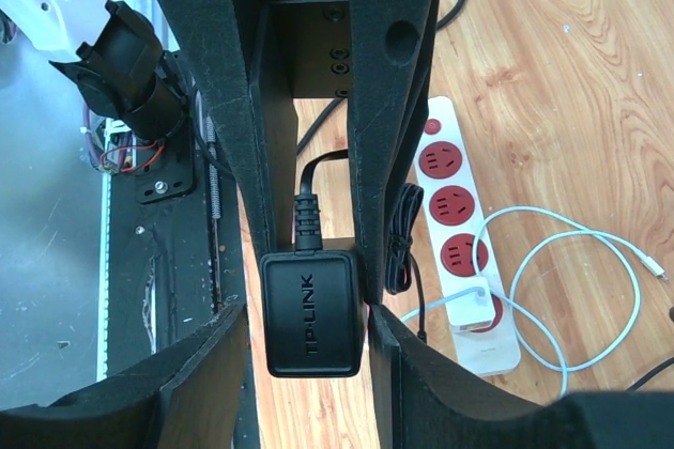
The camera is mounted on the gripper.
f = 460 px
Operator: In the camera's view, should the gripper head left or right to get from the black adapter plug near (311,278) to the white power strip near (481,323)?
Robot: Right.
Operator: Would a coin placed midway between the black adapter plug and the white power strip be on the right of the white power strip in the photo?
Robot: No.
